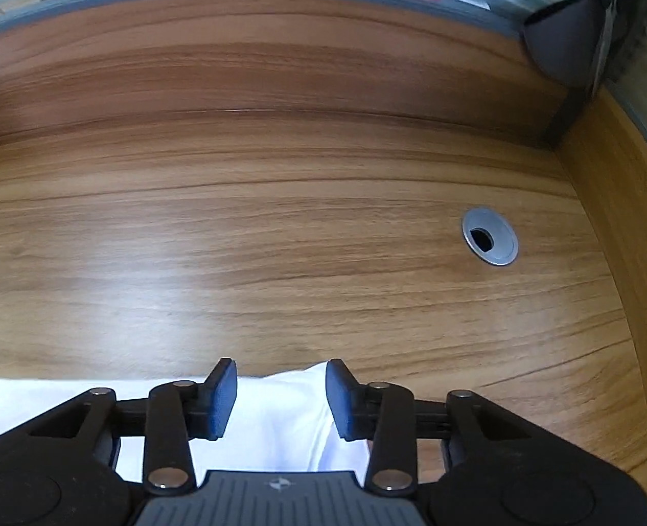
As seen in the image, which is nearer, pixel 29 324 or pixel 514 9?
pixel 29 324

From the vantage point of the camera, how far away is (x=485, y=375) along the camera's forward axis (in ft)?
0.872

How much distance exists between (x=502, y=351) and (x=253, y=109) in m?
0.333

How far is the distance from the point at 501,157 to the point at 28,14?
0.534m

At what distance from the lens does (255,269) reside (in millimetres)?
282

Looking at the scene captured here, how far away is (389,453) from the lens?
65 millimetres

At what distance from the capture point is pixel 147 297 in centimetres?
25.6

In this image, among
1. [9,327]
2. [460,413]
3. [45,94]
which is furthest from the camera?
[45,94]

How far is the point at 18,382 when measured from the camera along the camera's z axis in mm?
181

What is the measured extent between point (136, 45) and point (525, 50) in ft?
1.324

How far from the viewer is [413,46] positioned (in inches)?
13.12

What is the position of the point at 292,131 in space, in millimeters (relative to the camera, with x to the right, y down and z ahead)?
(-29, -133, 370)

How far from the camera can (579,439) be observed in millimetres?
246

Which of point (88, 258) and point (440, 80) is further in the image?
point (440, 80)

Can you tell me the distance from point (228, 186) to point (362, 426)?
10.60 inches

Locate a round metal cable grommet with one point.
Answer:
(490, 235)

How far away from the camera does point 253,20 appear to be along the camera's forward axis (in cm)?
29.5

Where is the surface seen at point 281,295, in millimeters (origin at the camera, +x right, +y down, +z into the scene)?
(-30, 23, 274)
